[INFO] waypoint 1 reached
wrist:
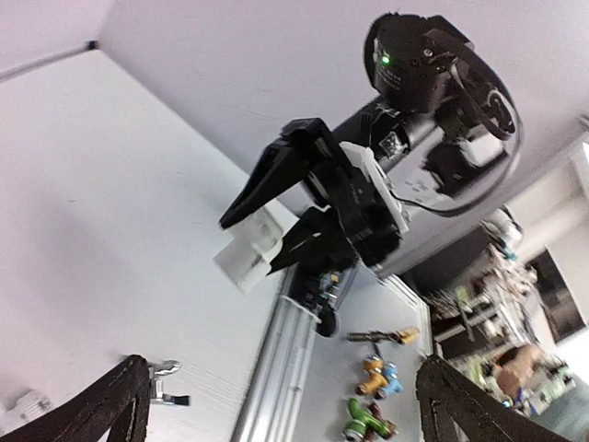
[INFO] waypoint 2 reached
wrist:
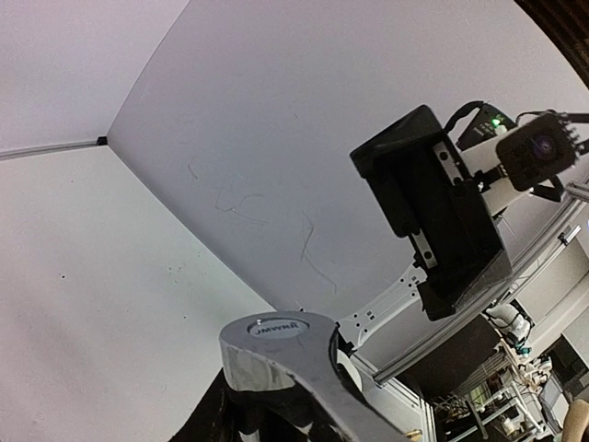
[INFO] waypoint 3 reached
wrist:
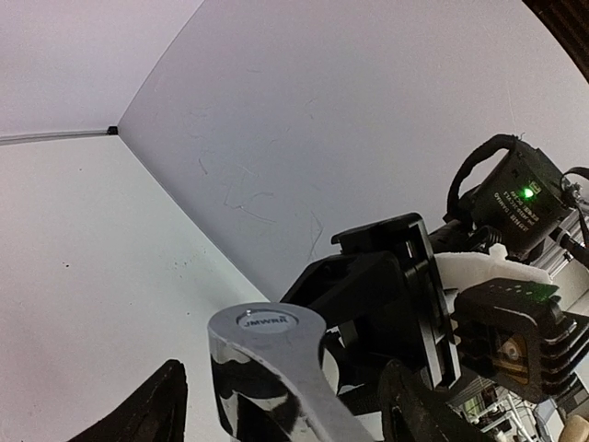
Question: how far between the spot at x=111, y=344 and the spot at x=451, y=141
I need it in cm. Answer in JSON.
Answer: {"value_cm": 73.8}

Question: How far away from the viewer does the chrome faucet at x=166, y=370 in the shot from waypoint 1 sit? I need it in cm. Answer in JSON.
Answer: {"value_cm": 37.3}

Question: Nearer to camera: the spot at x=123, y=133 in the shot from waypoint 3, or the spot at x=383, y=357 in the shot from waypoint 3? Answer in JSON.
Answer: {"value": "spot at x=383, y=357 in the shot from waypoint 3"}

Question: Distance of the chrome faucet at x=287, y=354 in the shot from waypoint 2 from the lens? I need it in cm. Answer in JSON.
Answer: {"value_cm": 6.8}

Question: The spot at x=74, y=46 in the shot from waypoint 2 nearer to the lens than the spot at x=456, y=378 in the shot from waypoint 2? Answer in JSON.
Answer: {"value": true}

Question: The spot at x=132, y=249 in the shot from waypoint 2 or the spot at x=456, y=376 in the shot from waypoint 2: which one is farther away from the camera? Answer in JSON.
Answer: {"value": "spot at x=456, y=376 in the shot from waypoint 2"}

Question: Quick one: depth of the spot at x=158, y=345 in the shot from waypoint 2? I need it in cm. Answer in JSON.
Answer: {"value_cm": 46.6}

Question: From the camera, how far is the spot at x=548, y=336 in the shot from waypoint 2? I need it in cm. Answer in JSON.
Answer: {"value_cm": 351.4}

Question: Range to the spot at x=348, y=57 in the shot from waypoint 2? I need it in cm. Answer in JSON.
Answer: {"value_cm": 61.6}

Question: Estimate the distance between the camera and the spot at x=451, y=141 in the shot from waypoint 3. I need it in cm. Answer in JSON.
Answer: {"value_cm": 59.9}

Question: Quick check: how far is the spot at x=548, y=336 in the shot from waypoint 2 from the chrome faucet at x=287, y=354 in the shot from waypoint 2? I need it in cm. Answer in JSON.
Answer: {"value_cm": 571.6}

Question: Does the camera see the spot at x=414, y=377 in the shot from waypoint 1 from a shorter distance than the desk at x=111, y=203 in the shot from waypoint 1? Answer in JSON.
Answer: {"value": false}

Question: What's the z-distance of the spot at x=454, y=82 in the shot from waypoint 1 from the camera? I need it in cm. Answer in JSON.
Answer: {"value_cm": 18.5}

